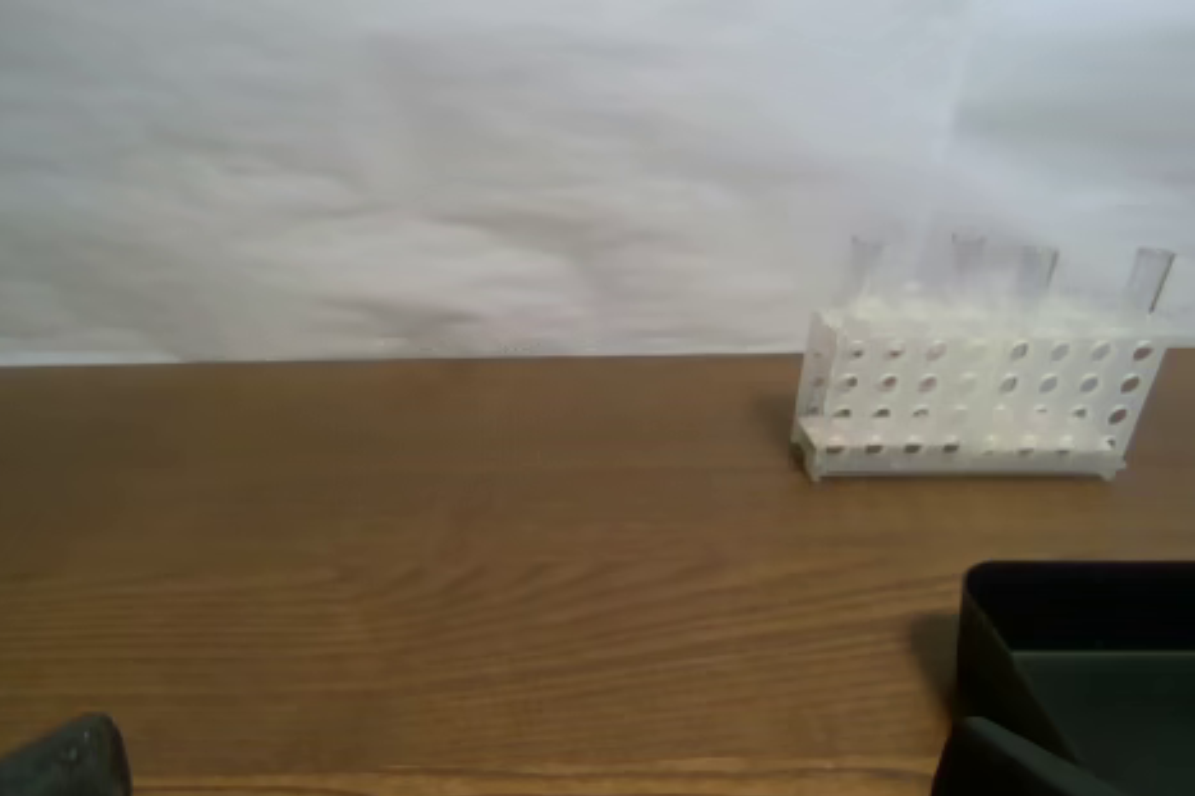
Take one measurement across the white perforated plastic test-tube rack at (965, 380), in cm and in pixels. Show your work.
Real size ≈ 18.9 cm
Opposite edges: (806, 360), (1159, 366)
Size in pixels = √((1159 - 806)² + (366 - 360)²) = 353 px
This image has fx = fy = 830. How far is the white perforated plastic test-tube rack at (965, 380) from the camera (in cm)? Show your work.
Depth = focal length · real size / size in pixels = 830 · 18.9 / 353 = 44.4 cm
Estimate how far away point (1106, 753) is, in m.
0.31
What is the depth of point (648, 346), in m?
0.64
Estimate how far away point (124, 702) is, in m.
0.34
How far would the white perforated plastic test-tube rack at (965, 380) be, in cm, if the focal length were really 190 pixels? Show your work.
Depth = focal length · real size / size in pixels = 190 · 18.9 / 353 = 10.2 cm
